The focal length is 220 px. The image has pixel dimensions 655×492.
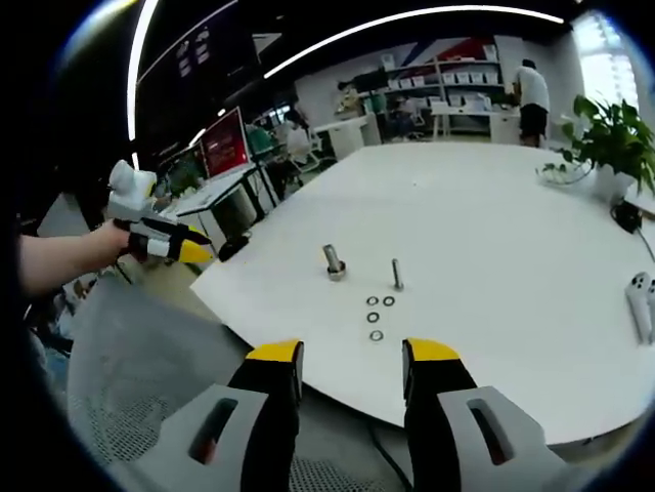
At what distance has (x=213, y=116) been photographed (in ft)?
11.516

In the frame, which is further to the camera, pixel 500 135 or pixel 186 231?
pixel 500 135

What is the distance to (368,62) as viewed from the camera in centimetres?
368.0

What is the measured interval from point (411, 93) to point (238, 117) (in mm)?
4849

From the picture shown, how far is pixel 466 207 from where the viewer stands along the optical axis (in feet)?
1.487

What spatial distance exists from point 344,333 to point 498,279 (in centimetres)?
25.6

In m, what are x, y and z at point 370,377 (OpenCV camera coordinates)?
(0.033, 0.161, 0.230)

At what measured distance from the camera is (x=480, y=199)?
0.462 metres

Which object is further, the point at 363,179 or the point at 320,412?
the point at 363,179

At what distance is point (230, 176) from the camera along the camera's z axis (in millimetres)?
735

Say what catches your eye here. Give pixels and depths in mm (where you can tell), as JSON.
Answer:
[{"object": "white table", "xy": [491, 215], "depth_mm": 401}, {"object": "thinner bolt", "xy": [396, 274], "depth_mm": 311}, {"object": "threaded stud", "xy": [333, 261], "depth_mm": 372}, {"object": "potted plant", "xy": [609, 138]}]

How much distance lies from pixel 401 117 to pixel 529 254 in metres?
4.636

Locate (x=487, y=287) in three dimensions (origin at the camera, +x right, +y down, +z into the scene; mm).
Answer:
(219, 63, 275)

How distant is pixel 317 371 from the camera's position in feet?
0.833

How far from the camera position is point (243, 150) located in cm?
67.0

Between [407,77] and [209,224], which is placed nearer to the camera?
[209,224]

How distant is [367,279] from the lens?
1.210ft

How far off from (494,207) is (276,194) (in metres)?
2.404
